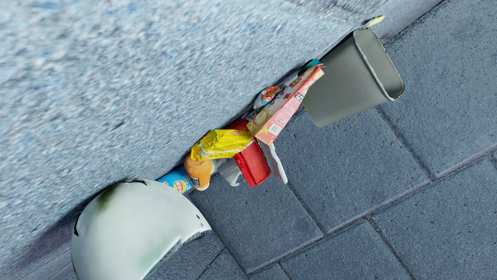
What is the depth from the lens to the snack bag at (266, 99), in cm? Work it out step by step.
Edge pixels: (253, 109), (276, 86)
Real span parallel to the image plane ≈ 7.1 cm
Apparent span = √((276 - 253)² + (109 - 86)²) = 33 px
Focal length ≈ 360 px
Depth = focal length × real span / apparent span = 360 × 7.1 / 33 = 77.5 cm
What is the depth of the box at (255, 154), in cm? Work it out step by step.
Edge pixels: (218, 170), (283, 170)
Real span parallel to the image plane ≈ 17.0 cm
Apparent span = 283 - 218 = 65 px
Depth = focal length × real span / apparent span = 360 × 17.0 / 65 = 94.2 cm
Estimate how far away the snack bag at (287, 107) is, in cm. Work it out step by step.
Edge pixels: (254, 136), (324, 66)
Real span parallel to the image plane ≈ 21.5 cm
Apparent span = √((324 - 254)² + (136 - 66)²) = 99 px
Depth = focal length × real span / apparent span = 360 × 21.5 / 99 = 78.2 cm
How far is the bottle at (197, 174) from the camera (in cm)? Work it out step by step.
Edge pixels: (189, 153), (204, 190)
Real span parallel to the image plane ≈ 10.2 cm
Apparent span = √((204 - 189)² + (190 - 153)²) = 40 px
Depth = focal length × real span / apparent span = 360 × 10.2 / 40 = 91.8 cm
